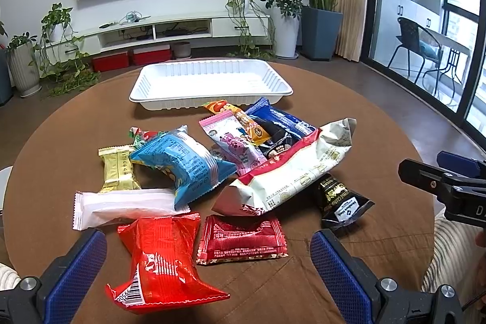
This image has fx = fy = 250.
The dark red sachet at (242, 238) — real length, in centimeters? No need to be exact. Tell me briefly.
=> Roughly 8 centimeters at its longest.
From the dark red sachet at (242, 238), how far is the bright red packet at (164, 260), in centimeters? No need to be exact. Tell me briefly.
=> About 9 centimeters.
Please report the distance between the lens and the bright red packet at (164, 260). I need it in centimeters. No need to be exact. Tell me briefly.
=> Estimated at 15 centimeters.
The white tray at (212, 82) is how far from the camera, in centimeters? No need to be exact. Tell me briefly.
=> Around 53 centimeters.
